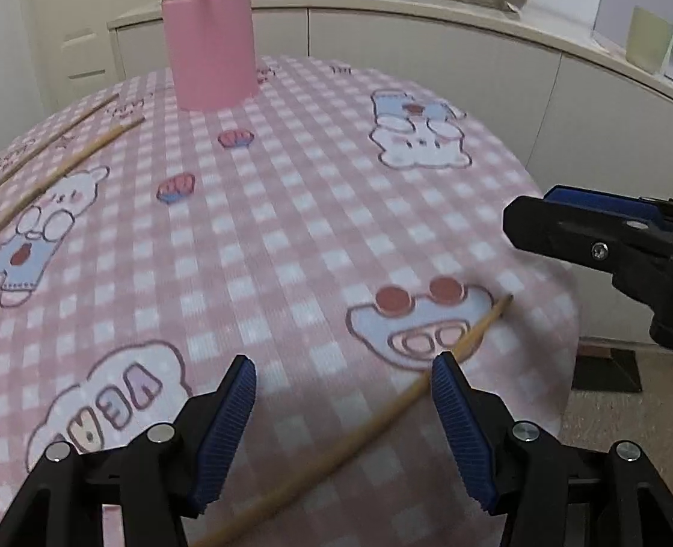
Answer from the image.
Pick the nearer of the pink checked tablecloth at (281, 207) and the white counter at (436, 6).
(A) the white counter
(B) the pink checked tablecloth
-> B
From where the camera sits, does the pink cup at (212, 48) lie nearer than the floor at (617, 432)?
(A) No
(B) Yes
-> B
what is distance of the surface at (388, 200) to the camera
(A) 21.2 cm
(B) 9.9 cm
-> A
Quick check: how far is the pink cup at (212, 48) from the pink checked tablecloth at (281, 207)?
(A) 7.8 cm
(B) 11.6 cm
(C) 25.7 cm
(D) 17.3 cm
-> D
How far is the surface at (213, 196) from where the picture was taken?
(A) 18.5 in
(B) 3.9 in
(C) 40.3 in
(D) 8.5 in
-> D
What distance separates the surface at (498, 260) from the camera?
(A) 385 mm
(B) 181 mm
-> B
